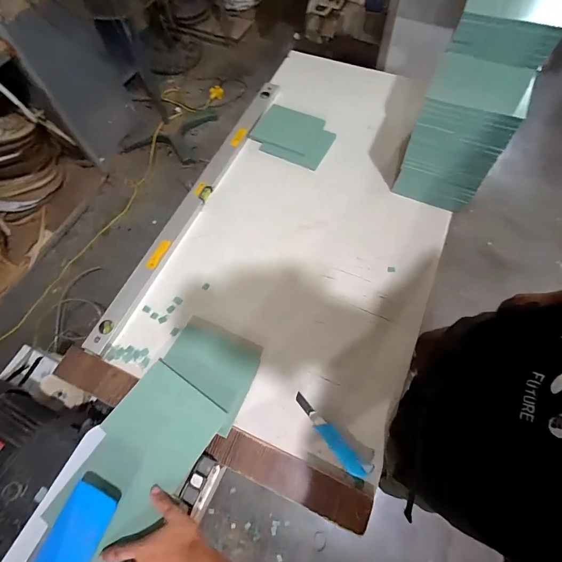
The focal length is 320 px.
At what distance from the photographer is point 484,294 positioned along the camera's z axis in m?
1.851

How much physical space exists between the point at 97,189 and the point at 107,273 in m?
0.555

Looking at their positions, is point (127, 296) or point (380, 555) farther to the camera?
point (380, 555)

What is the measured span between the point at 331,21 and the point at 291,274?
232.4 cm

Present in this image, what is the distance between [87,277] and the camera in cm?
185.3

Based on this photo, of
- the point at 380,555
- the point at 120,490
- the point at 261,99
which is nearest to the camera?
the point at 120,490

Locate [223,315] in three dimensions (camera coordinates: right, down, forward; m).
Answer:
(-0.142, 0.085, 0.803)

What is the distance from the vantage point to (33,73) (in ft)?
4.608

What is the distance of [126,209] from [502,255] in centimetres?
225.0

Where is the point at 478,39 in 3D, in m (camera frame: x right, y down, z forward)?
(0.411, -0.505, 0.679)

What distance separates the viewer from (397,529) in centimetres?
135.5

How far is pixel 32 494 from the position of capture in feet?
2.046

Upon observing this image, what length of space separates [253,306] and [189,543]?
46.8 cm

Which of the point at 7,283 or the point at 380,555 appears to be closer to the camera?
the point at 380,555

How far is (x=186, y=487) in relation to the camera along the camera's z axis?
58.6 centimetres

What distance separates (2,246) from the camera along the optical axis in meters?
1.660

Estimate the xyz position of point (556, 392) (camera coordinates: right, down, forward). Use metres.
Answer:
(0.274, 0.110, 0.323)

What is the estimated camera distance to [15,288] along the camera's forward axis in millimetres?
1771

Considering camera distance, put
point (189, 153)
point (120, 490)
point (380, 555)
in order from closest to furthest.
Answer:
point (120, 490) < point (380, 555) < point (189, 153)

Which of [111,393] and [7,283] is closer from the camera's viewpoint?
[111,393]

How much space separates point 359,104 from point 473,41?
586mm

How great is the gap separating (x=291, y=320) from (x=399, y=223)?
1.339 ft

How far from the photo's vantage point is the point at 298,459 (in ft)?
2.151
